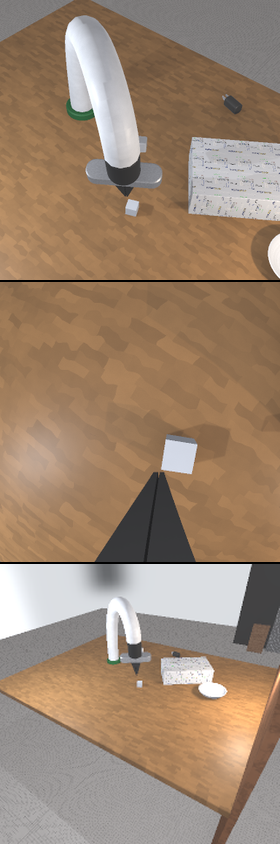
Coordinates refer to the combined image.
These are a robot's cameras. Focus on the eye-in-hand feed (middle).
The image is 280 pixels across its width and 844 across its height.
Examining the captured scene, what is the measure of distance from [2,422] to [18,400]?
4.2 cm

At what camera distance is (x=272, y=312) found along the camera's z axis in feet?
0.45

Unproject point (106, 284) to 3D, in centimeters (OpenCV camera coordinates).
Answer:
(-4.3, -14.6, 16.4)

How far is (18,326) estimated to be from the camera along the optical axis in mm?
186

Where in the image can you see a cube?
(179,454)

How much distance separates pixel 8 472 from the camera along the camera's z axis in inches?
8.19

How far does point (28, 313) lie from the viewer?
18.3cm

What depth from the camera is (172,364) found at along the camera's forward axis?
16.1 cm

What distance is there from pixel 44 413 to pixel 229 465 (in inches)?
7.70

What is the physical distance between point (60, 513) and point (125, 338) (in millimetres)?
206

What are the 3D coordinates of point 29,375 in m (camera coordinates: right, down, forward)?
(-0.126, -0.054, 0.187)

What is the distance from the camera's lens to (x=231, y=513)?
0.16 m

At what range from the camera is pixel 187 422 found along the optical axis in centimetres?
16.3

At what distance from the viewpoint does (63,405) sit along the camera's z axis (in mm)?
183

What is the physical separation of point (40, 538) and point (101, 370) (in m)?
0.24
